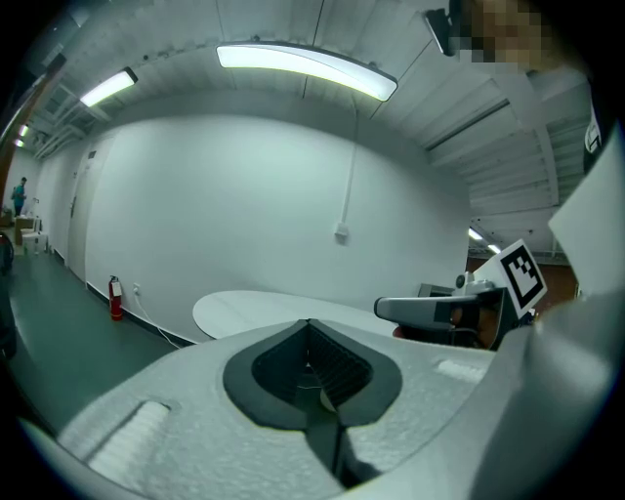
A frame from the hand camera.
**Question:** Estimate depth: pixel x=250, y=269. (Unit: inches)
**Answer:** Roughly 41 in.

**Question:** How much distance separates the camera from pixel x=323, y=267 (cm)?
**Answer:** Estimated at 113 cm.

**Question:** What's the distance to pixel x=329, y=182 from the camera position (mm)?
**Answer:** Its depth is about 1121 mm.

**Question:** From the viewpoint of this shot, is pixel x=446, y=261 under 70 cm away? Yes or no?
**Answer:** No.

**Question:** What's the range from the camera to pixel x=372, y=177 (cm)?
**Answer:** I'd estimate 119 cm.

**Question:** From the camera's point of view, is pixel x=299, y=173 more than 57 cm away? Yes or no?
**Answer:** Yes.

